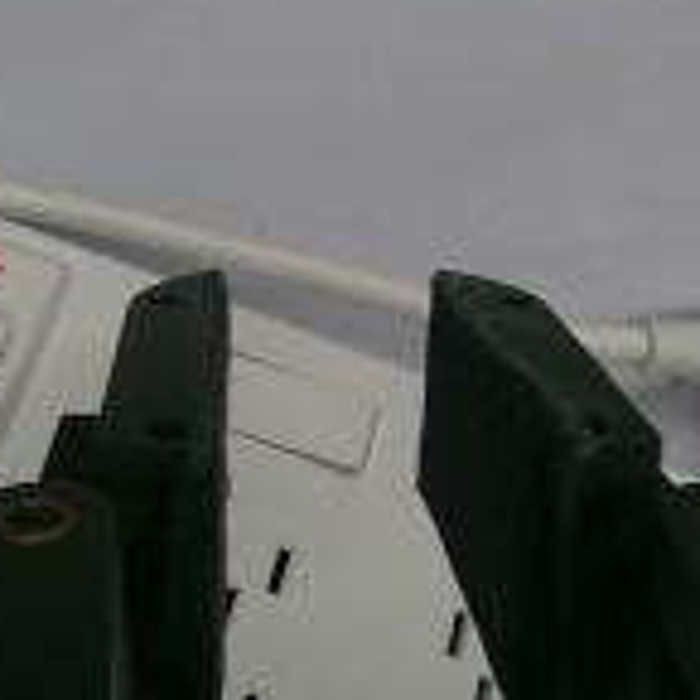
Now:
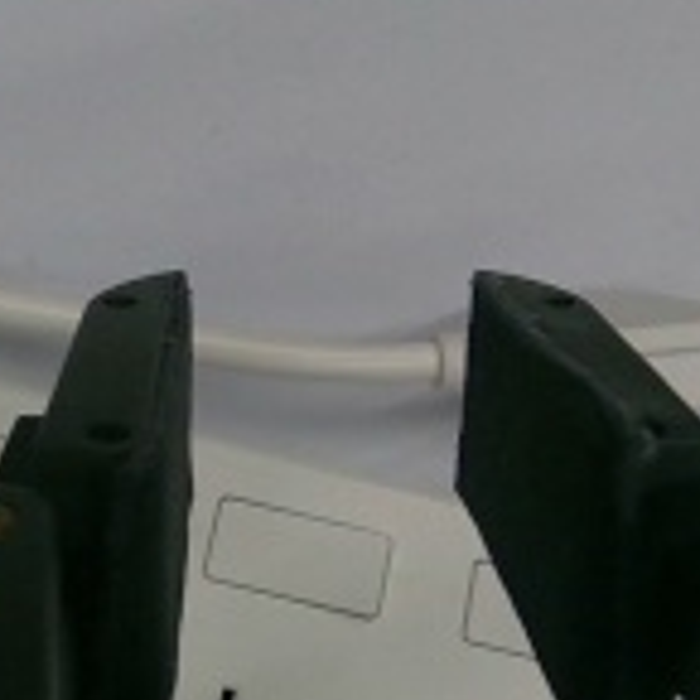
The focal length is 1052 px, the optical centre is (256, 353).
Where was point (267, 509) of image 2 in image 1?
hidden
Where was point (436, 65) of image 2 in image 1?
[627, 95]
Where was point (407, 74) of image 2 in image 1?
[601, 101]
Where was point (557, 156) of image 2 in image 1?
out of view
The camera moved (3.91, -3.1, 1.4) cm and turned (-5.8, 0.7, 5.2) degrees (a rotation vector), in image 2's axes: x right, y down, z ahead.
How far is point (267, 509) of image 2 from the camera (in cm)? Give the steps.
In image 1: hidden, so can't triangulate
Depth by eye: about 17.2 cm
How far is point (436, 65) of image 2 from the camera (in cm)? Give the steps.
In image 1: (627, 95)
Lens distortion: small
With the camera's turn undone = (627, 95) rotated by (5.8, -0.7, -5.2) degrees = (594, -53)
Parallax in x = 594 - 436 = 158 px
Pixels from centre = 594 - 256 = 338 px
Depth = (focal length * move right - pixels from centre * move ahead) / parallax = (1052 * 3.91 - 338 * 1.4) / 158 = (4113.32 - 473.2) / 158 = 3640.12 / 158 = 23.0 cm
